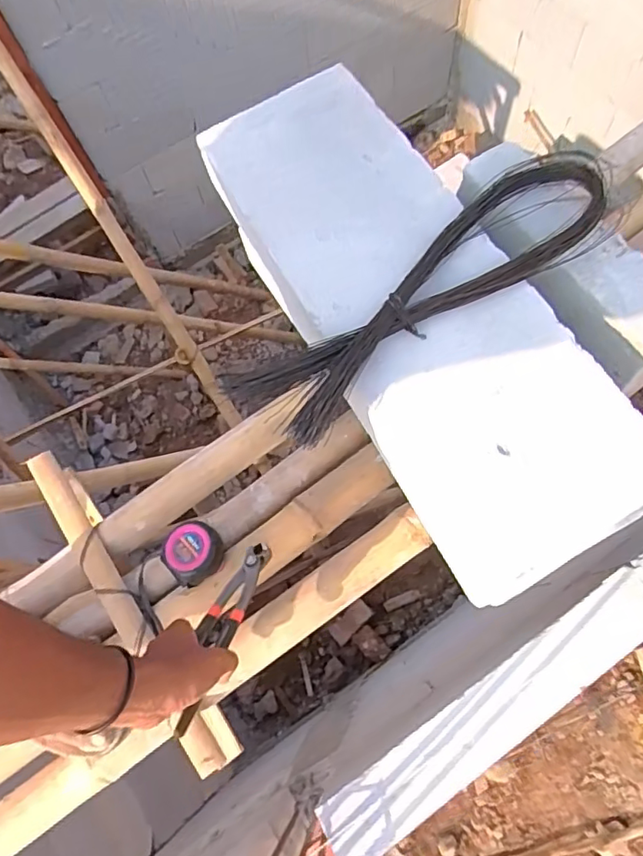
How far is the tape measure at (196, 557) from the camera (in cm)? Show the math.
Edges: (168, 570), (218, 533)
Real span ≈ 7.7 cm
Span in pixels = √((218 - 168)² + (570 - 533)²) = 62 px
Focal length ≈ 570 px
Depth = focal length · real span / span in pixels = 570 · 7.7 / 62 = 70.8 cm
